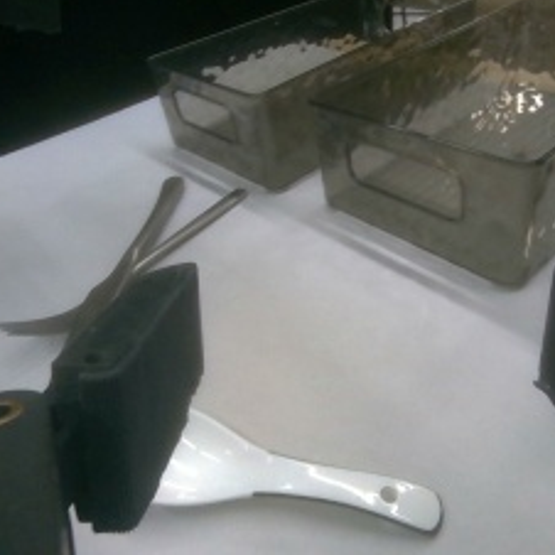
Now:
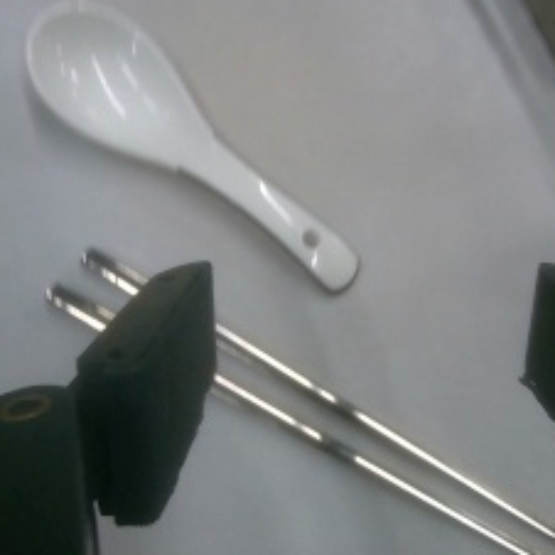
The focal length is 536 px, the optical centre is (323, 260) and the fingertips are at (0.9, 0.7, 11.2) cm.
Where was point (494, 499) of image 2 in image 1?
out of view
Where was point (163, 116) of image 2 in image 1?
[224, 459]
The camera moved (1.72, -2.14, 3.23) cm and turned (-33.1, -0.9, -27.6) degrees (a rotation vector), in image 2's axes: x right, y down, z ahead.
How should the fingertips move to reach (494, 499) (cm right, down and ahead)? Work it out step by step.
In image 1: out of view, so can't triangulate
Depth by eye ≈ 17.2 cm
Right of the camera = (x − centre x) × depth / focal length = (494 − 323) × 17.2 / 536 = 5.5 cm
Down from the camera = (y − centre y) × depth / focal length = (499 − 260) × 17.2 / 536 = 7.7 cm
From the fingertips = (right, down, depth) − fingertips = (5.5, 7.7, 17.2) − (0.9, 0.7, 11.2) = (4.6, 7.0, 6.0) cm
Would the fingertips close on that exact spot? no
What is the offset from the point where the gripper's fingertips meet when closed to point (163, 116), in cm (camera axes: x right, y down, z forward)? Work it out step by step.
In image 1: (224, 459)
Lens distortion: small
Without the rotation = (224, 459) rotated by (33.1, 0.9, 27.6) degrees = (229, 85)
Disparity in x = 229 − 163 = 66 px
Pixels from centre = 229 − 323 = -94 px
Depth = (focal length × move right − pixels from centre × move ahead) / disparity = (536 × 1.72 − (-94) × 3.23) / 66 = (921.92 − (-303.62)) / 66 = 1225.54 / 66 = 18.6 cm
Right of the camera = (x − centre x) × depth / focal length = (163 − 323) × 18.6 / 536 = -5.6 cm
Down from the camera = (y − centre y) × depth / focal length = (116 − 260) × 18.6 / 536 = -5.0 cm
From the fingertips = (right, down, depth) − fingertips = (-5.6, -5.0, 18.6) − (0.9, 0.7, 11.2) = (-6.5, -5.7, 7.4) cm
Would the fingertips close on that exact spot? no
